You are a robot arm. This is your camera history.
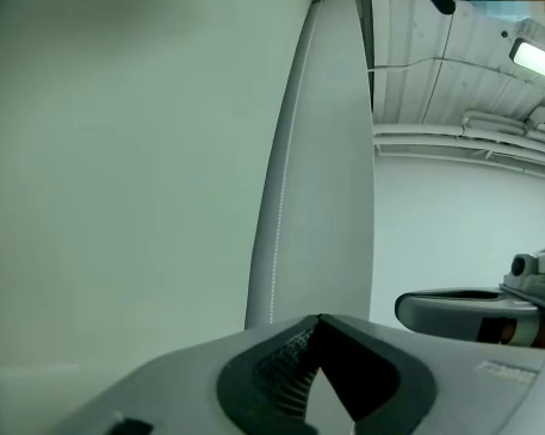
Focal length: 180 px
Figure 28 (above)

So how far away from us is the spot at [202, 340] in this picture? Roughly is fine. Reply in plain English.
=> 0.19 meters.
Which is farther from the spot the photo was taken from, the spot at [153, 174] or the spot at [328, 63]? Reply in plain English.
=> The spot at [328, 63] is more distant.
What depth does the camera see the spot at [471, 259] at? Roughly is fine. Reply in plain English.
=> It's 1.00 meters away.
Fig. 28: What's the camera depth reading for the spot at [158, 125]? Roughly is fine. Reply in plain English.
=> Estimated at 0.14 meters.
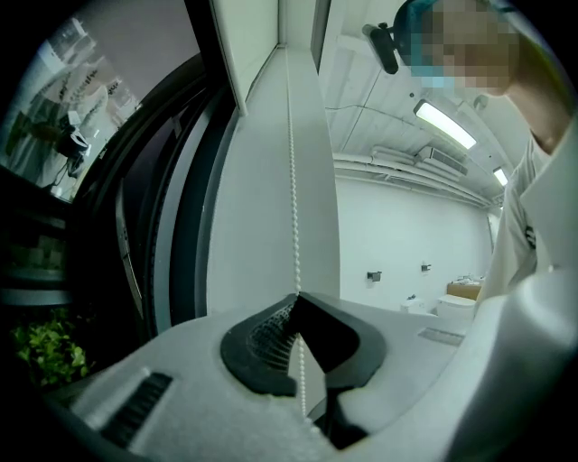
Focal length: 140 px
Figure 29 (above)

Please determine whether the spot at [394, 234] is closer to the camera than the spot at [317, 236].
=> No
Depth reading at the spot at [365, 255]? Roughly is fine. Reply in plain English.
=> Roughly 1.68 meters from the viewpoint.
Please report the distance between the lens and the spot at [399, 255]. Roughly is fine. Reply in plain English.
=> 1.67 meters from the camera.
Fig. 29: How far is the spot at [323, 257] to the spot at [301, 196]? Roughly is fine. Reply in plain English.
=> It comes to 0.12 meters.
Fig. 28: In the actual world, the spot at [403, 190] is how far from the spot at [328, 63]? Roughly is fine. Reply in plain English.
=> ~1.58 meters
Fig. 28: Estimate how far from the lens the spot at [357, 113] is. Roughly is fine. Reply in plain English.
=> About 0.31 meters.
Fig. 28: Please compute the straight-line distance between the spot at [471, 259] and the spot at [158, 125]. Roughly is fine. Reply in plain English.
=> Roughly 2.13 meters in a straight line.
